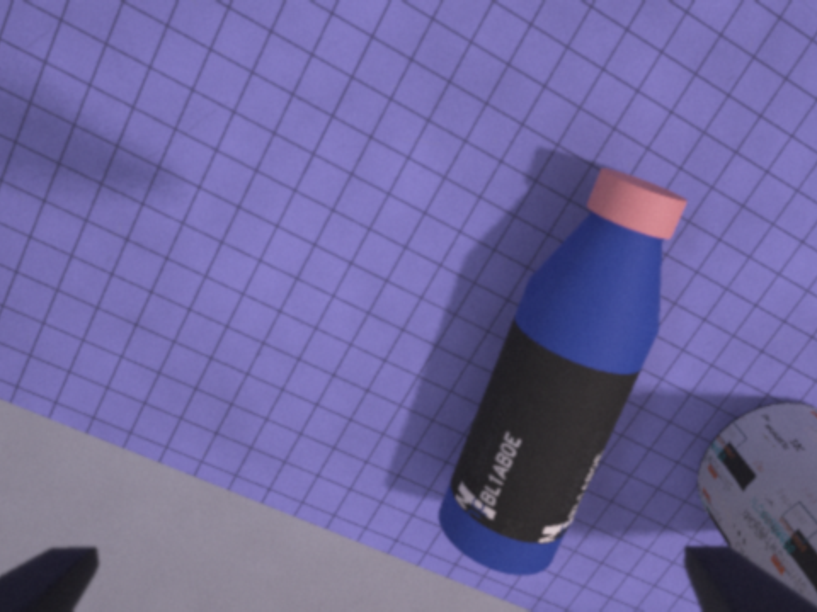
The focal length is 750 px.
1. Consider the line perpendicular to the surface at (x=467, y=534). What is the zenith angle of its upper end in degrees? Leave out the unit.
44
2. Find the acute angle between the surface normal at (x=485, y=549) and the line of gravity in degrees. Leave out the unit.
24
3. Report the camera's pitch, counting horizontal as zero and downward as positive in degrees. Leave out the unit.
69
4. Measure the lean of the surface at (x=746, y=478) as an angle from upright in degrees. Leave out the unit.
0
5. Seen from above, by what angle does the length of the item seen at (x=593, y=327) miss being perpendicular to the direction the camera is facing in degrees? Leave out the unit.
73
